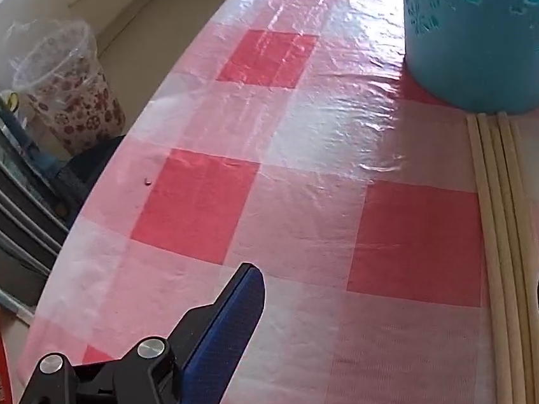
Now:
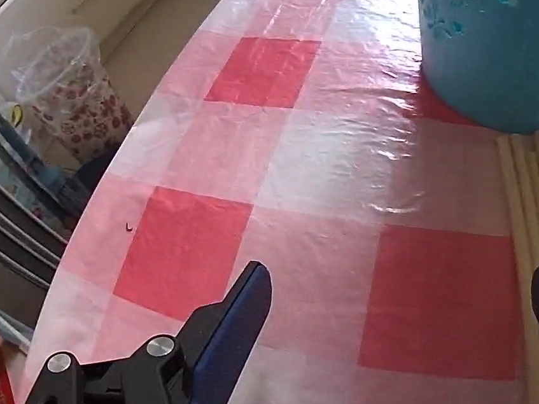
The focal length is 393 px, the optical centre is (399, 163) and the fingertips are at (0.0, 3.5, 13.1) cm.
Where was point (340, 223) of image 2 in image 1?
[334, 178]
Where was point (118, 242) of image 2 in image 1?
[136, 195]
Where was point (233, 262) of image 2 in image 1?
[243, 208]
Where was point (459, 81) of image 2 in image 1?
[434, 67]
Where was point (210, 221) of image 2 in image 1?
[223, 176]
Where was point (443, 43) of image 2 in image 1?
[422, 36]
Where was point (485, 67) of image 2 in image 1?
[456, 55]
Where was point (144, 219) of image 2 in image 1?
[161, 175]
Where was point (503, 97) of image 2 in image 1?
[470, 80]
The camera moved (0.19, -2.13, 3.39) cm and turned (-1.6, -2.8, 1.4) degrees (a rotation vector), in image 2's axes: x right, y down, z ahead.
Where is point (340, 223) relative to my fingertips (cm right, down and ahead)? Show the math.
In image 1: (334, 178)
Lens distortion: small
With the camera's turn undone = (334, 178) rotated by (1.6, 2.8, -1.4) degrees = (354, 168)
Shift in y = 168 − 223 = -55 px
Pixels from centre = 168 − 163 = 5 px
Depth = (focal length × move down − pixels from centre × move ahead) ÷ shift = (393 × (-2.13) − 5 × 3.39) ÷ (-55) = (-837.09 − 16.95) ÷ (-55) = -854.04 ÷ (-55) = 15.5 cm
Right of the camera = (x − centre x) × depth ÷ focal length = (340 − 399) × 15.5 ÷ 393 = -2.3 cm
Down from the camera = (y − centre y) × depth ÷ focal length = (223 − 163) × 15.5 ÷ 393 = 2.4 cm
From the fingertips = (right, down, depth) − fingertips = (-2.3, 2.4, 15.5) − (0.0, 3.5, 13.1) = (-2.3, -1.1, 2.4) cm
Between the fingers? no
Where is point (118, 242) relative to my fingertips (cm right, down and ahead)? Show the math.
In image 1: (136, 195)
Lens distortion: too large to triangulate
Depth by eye ≈ 14.4 cm
Right of the camera ≈ -12.9 cm
Down from the camera ≈ 3.6 cm
From the fingertips = (right, down, depth) − fingertips = (-12.9, 3.6, 14.4) − (0.0, 3.5, 13.1) = (-12.9, 0.1, 1.3) cm
Between the fingers? no
